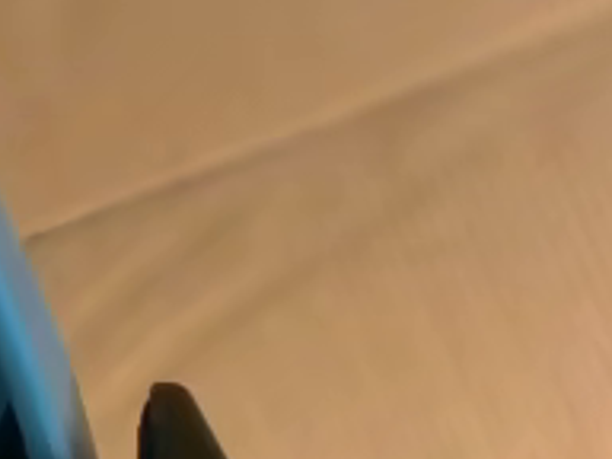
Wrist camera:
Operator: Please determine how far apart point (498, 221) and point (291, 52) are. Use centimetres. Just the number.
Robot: 9.8
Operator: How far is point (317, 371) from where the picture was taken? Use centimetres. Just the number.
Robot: 43.4
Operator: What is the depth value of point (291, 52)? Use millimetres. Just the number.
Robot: 398
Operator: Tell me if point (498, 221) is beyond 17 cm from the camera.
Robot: Yep
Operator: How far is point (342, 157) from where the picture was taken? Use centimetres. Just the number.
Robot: 40.7
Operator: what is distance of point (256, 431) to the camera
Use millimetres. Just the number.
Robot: 447
